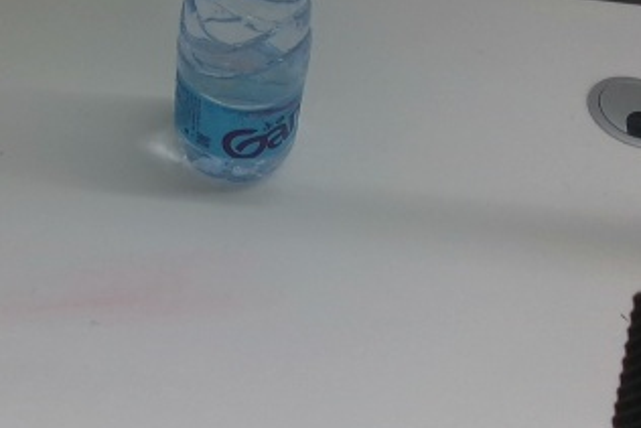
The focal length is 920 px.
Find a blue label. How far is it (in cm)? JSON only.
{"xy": [236, 132], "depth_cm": 45.3}
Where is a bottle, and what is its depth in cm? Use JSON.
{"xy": [244, 21], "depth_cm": 41.9}
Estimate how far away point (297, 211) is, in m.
0.47
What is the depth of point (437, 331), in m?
0.43
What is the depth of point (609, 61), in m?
0.56
